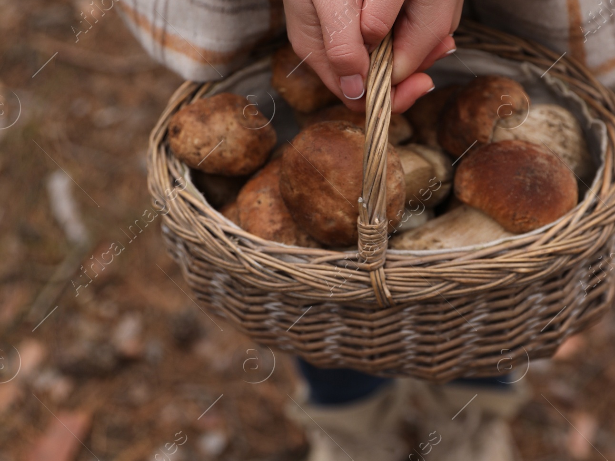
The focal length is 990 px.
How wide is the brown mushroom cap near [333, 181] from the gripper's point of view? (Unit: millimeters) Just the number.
85

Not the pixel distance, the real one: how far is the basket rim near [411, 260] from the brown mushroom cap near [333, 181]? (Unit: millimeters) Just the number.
78

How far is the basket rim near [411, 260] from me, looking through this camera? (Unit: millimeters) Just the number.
660

